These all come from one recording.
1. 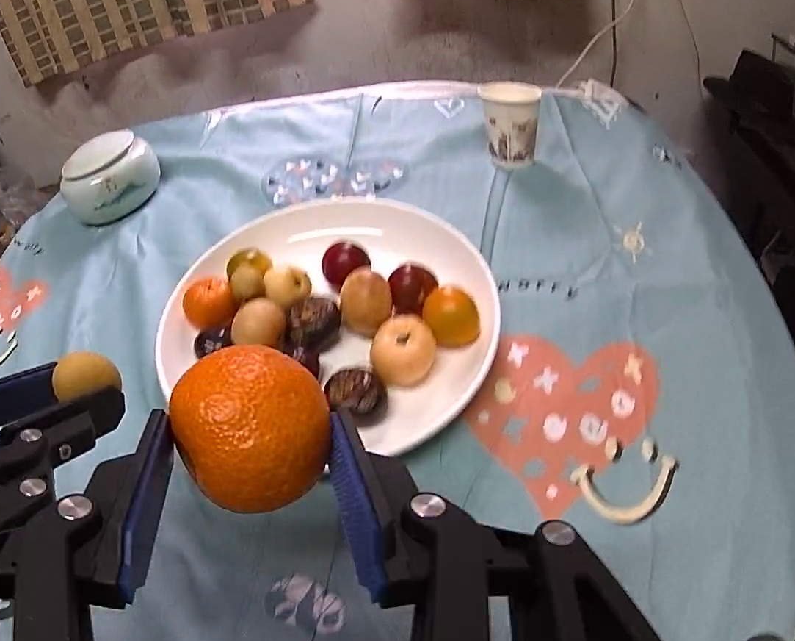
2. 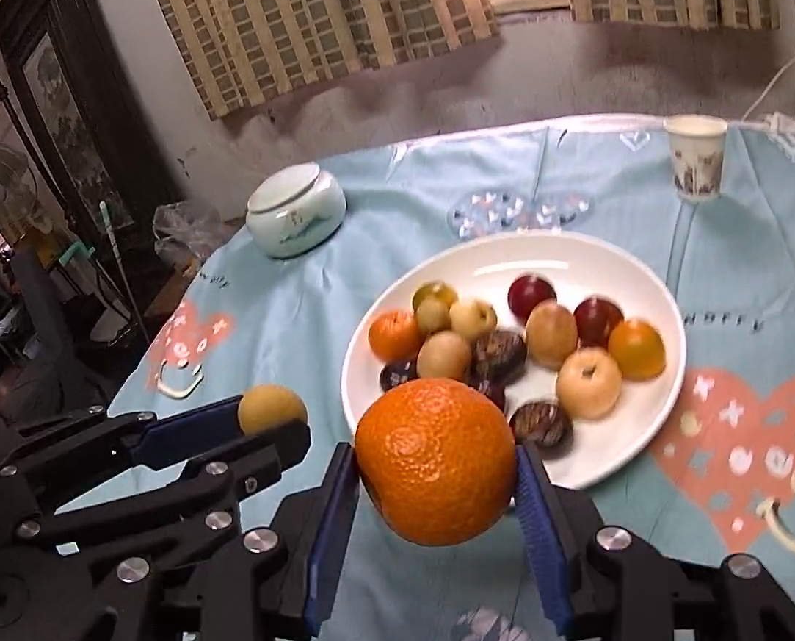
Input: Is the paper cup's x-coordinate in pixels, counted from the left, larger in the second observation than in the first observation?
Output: Yes
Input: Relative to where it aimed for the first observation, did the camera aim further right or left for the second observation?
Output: Left
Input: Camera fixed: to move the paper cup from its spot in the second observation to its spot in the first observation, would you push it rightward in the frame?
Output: No
